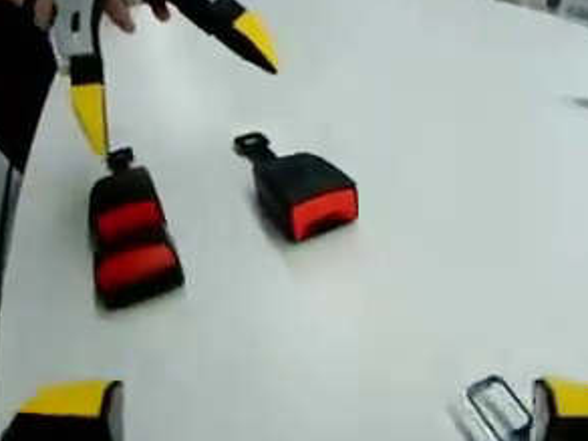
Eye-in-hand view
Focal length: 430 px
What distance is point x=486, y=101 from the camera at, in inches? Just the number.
16.7
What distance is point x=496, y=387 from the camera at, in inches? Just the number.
6.4
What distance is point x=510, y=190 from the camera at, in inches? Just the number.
11.4
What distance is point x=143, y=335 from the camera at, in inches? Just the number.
8.3
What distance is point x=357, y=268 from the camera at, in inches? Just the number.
9.5
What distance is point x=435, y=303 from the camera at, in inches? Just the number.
8.4
